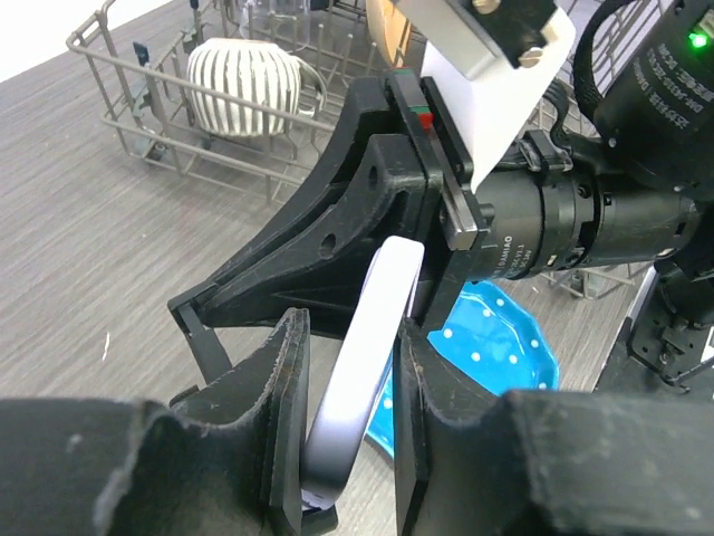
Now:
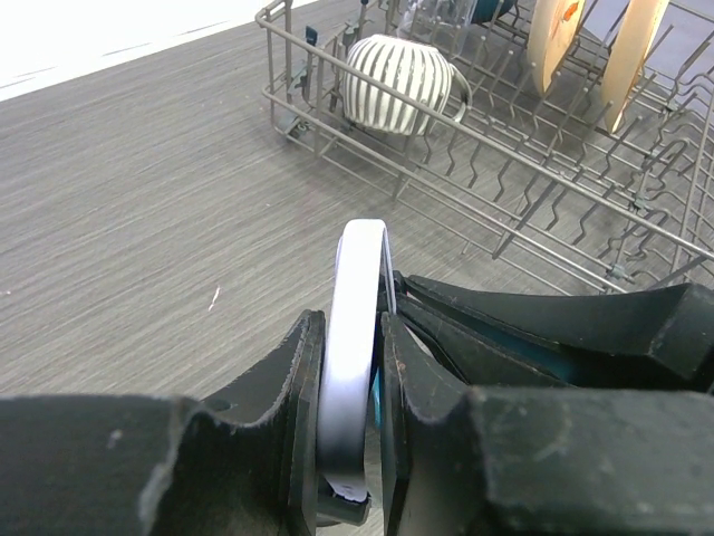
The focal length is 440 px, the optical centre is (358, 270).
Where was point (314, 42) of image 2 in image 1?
[145, 60]
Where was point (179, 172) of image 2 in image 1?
[35, 222]
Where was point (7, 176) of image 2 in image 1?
out of view
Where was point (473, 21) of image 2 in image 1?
[313, 8]
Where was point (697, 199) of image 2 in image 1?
hidden
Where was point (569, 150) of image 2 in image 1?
hidden
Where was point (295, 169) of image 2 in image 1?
[165, 191]
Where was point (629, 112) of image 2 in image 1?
hidden
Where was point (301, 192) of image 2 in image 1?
[177, 214]
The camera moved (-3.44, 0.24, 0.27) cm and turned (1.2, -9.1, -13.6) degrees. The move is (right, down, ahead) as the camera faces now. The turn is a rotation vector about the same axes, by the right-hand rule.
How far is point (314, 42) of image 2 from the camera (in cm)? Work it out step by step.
In image 1: (145, 60)
Lens distortion: small
With the camera's turn undone = (145, 60) rotated by (-1.2, 9.1, 13.6) degrees = (276, 48)
Parallax in x = 276 - 314 = -38 px
Pixels from centre = 276 - 358 = -82 px
Depth = (focal length * move right - pixels from centre * move ahead) / parallax = (440 * (-3.44) - (-82) * 0.27) / (-38) = (-1513.6 - (-22.14)) / (-38) = -1491.46 / (-38) = 39.2 cm
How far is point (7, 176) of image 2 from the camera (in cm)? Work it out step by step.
In image 1: out of view, so can't triangulate
Depth by eye ~ 42.7 cm
